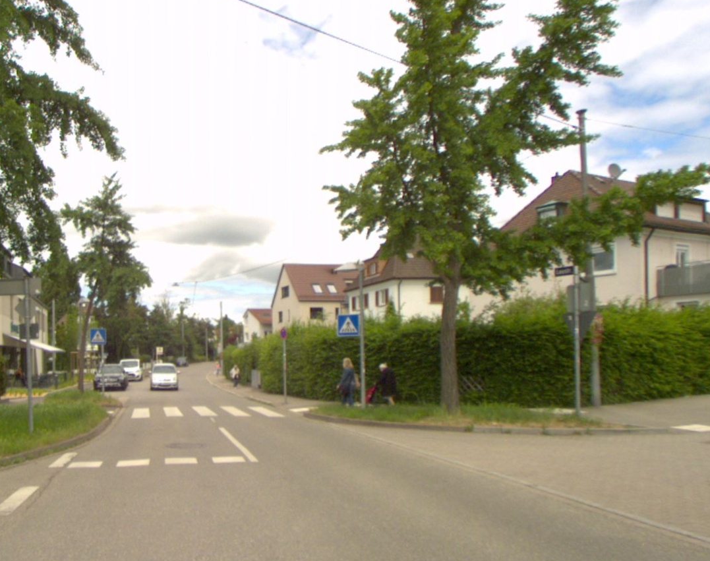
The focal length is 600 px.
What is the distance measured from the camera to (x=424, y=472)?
933 cm

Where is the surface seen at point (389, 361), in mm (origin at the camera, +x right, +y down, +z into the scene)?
(862, 2641, 20287)

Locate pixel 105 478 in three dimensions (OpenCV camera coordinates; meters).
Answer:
(-3.59, 2.86, 7.91)

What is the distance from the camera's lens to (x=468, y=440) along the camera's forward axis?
1351 centimetres

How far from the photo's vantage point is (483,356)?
18.6 metres

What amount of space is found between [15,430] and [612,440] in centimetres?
1216

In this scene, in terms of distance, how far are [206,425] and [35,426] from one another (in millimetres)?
4572

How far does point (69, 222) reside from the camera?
20202 millimetres

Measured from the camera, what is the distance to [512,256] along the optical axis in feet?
52.3

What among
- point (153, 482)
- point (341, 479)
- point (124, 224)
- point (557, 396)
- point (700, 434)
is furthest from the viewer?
point (124, 224)

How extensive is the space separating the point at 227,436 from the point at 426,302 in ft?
126

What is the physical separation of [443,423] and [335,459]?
5049 millimetres

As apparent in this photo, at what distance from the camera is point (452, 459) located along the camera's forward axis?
10825mm

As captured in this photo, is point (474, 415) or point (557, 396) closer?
point (474, 415)

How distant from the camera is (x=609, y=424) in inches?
635

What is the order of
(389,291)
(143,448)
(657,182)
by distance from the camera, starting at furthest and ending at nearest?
(389,291), (657,182), (143,448)

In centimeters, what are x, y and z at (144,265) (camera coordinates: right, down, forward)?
(-814, -68, 2220)

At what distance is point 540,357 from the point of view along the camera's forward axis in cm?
1837

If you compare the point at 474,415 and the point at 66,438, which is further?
the point at 474,415

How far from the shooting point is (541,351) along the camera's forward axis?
727 inches

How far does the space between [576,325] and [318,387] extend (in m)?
10.4

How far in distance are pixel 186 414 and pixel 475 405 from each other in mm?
8404

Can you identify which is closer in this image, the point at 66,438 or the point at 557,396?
the point at 66,438
